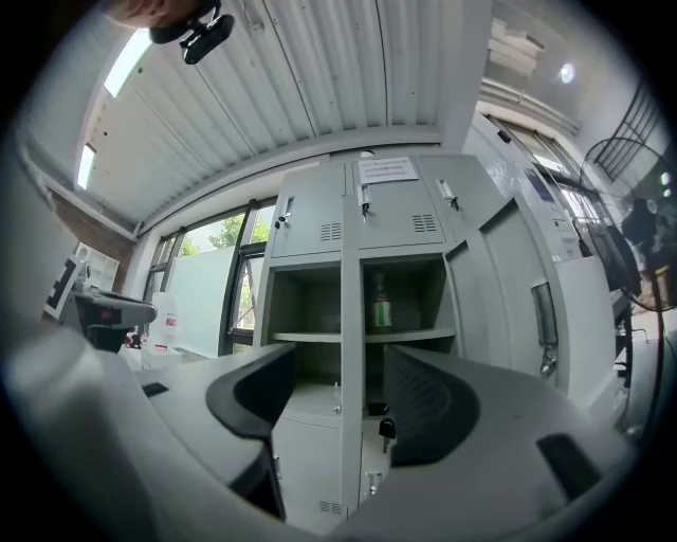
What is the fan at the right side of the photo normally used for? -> It is normally used to circulate air and provide cooling.
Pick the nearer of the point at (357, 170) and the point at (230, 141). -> Pretty sure it's the point at (357, 170).
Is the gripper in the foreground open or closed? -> It is open.
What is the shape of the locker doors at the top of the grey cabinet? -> The upper locker doors are rectangular.
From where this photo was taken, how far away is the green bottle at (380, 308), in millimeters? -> It's about 483 millimeters away.
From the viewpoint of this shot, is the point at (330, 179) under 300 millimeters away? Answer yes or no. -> no
